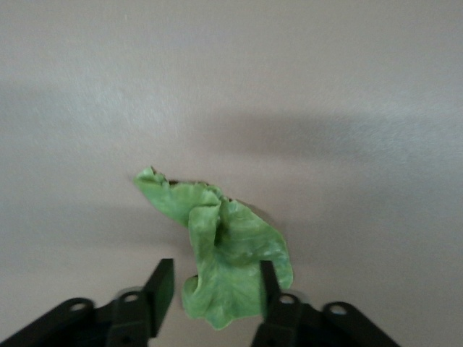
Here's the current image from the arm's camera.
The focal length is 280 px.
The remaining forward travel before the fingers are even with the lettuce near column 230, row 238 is 1.8 in.
